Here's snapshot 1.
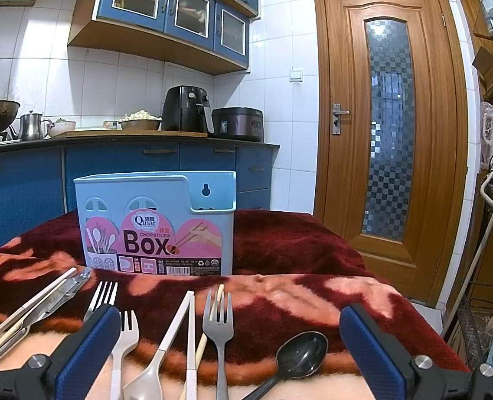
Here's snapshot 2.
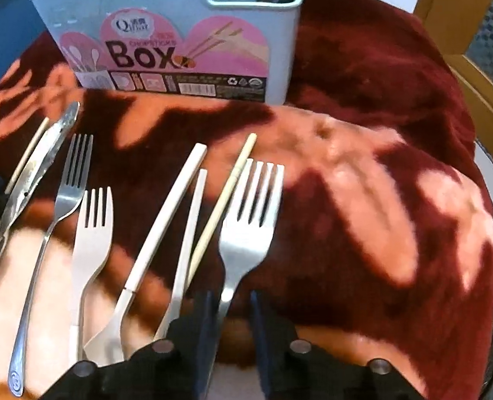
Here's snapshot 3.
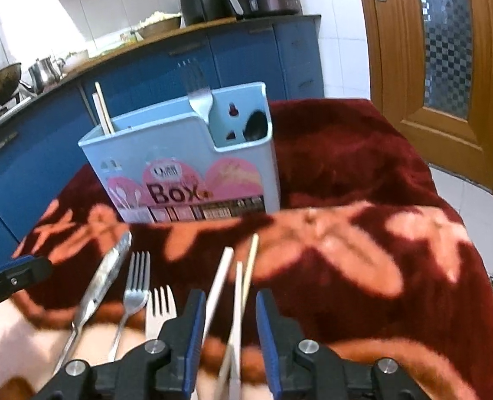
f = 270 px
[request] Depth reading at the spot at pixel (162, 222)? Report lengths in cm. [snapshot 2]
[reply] Approximately 12.7 centimeters.
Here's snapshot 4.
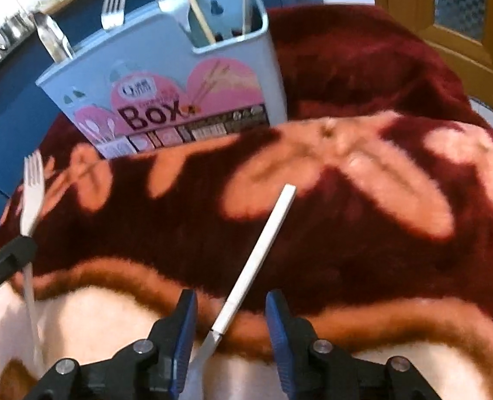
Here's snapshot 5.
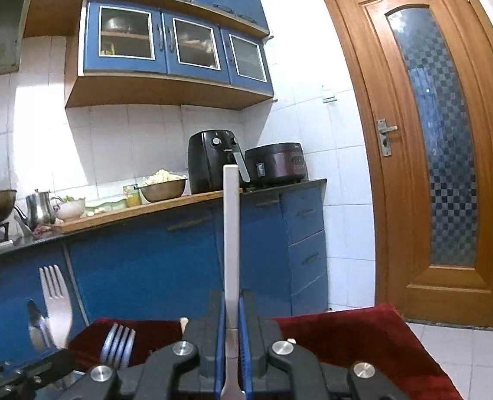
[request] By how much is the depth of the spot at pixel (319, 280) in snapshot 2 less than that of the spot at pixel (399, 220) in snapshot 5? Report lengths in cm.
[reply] 102.7 centimeters.
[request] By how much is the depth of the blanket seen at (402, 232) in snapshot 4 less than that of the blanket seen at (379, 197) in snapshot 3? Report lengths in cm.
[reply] 13.7 centimeters.
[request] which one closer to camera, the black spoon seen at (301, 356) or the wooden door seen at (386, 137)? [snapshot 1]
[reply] The black spoon.
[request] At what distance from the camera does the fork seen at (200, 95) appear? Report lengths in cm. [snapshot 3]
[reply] Approximately 24.6 centimeters.
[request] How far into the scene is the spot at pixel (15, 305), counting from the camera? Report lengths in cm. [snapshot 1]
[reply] Approximately 16.6 centimeters.
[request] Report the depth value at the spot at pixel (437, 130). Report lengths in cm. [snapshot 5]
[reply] Approximately 96.6 centimeters.
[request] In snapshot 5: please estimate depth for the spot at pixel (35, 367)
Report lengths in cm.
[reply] Approximately 9.9 centimeters.
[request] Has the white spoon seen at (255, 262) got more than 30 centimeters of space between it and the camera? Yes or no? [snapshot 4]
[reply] No.
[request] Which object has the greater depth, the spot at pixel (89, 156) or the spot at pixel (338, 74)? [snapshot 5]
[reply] The spot at pixel (338, 74).
